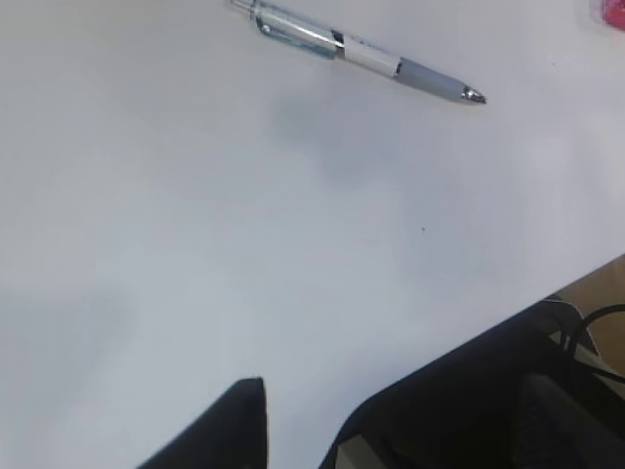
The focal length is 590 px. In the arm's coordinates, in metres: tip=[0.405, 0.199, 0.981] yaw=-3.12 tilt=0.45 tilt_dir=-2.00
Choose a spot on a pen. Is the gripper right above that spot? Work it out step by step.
Pen: pixel (275, 22)
Where the gripper would land: (310, 336)
Error right in the picture ≈ -0.020 m
Error up in the picture ≈ 0.169 m
Picture right, in the arm's axes = (cos(yaw), sin(yaw)) = (cos(-3.12), sin(-3.12)) = (-1.000, -0.022)
Picture up, in the arm's axes = (-sin(yaw), cos(yaw)) = (0.022, -1.000)
Move = error right * picture right + error up * picture up = -0.020 * (-1.000, -0.022) + 0.169 * (0.022, -1.000) = (0.024, -0.169) m
Target = tip + move = (0.405, 0.199) + (0.024, -0.169) = (0.429, 0.030) m
Distance to move = sqrt(0.024^2 + (-0.169)^2) = 0.171 m
Lined up (within 0.02 m)? 0.171 >= 0.02, so no
